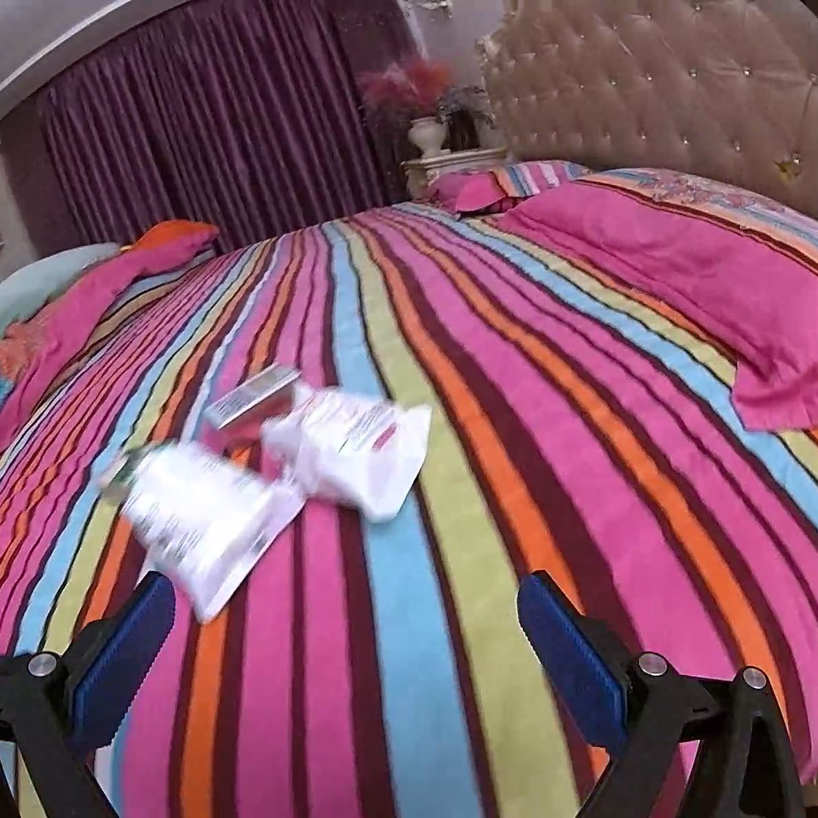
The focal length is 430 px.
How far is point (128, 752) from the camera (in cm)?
15.4
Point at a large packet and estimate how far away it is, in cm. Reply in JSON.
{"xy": [355, 451], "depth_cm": 23.6}
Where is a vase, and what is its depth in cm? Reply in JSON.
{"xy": [428, 132], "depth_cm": 150.9}
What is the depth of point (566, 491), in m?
0.21
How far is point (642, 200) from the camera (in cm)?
40.6
